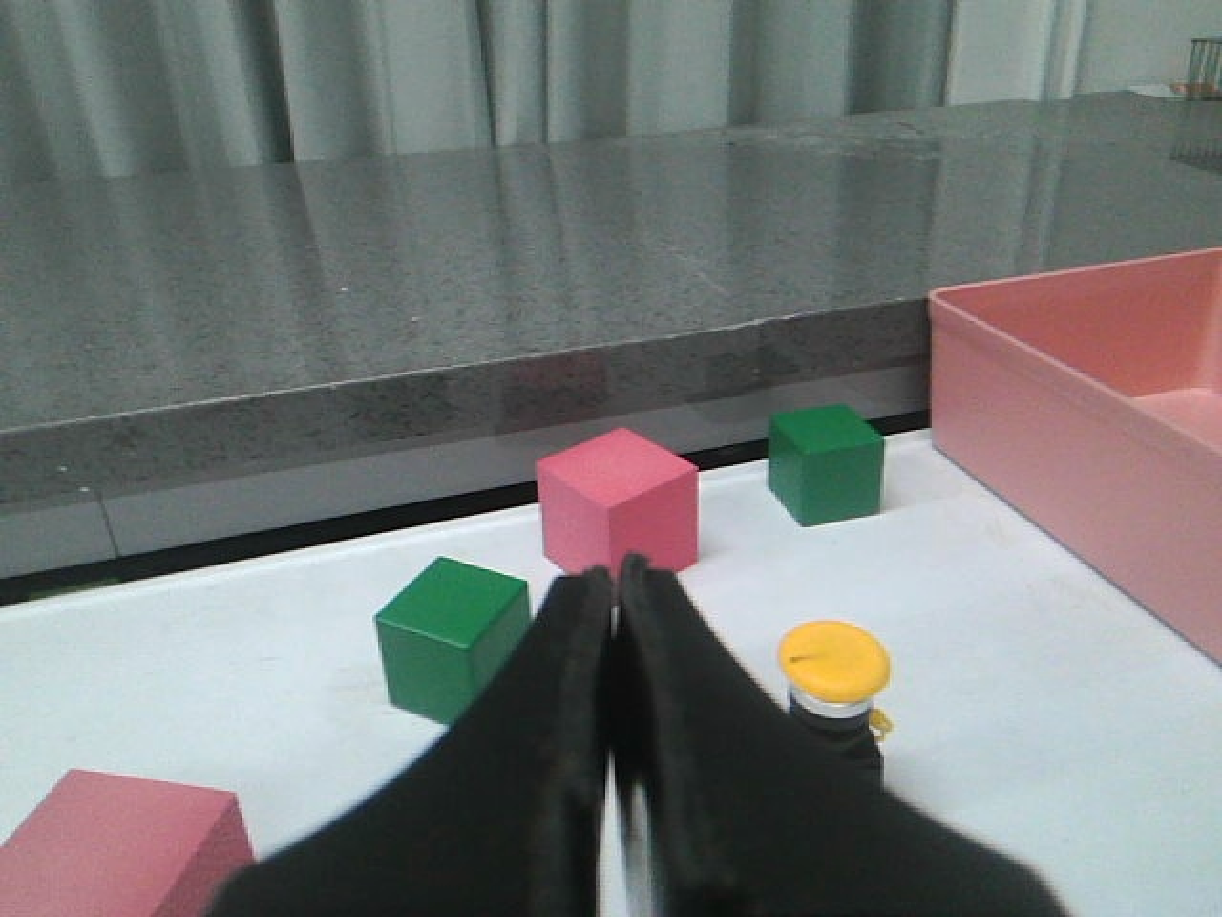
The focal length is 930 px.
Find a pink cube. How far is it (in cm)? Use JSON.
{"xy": [617, 495], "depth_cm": 45.2}
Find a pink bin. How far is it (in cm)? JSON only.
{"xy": [1075, 392], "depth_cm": 45.2}
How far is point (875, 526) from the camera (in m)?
0.52
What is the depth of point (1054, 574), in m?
0.47
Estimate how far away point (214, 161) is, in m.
1.04
